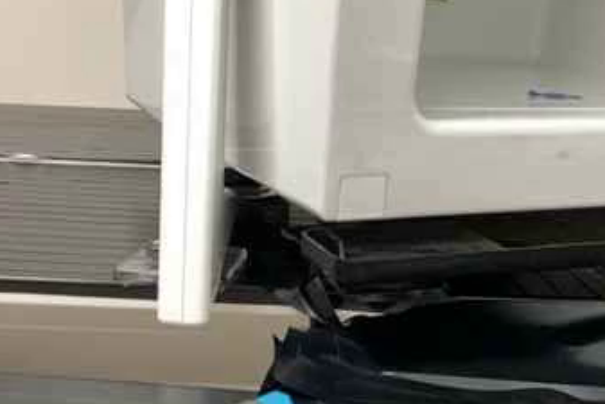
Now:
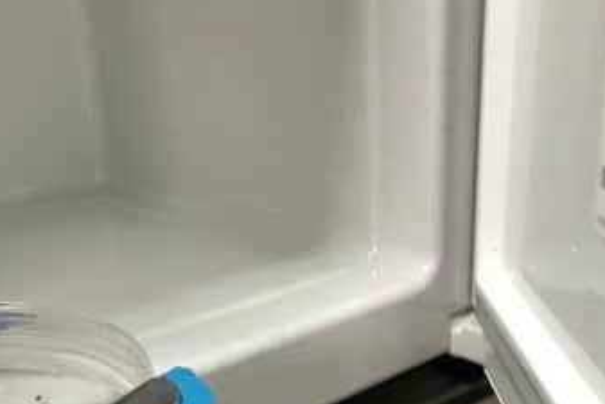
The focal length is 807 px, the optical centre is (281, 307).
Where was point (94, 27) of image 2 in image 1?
out of view
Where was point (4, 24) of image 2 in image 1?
out of view
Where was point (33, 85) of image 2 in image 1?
out of view
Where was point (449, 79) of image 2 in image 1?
out of view
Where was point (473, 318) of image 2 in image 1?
out of view
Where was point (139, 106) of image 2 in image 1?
out of view
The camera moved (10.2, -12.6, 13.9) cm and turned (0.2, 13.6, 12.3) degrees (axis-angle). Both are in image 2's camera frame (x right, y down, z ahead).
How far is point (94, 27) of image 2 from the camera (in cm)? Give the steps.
Same point in image 1: out of view, so can't triangulate
Depth by eye ≈ 43.7 cm
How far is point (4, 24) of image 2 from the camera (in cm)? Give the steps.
Same point in image 1: out of view, so can't triangulate
Depth by eye ≈ 41.9 cm
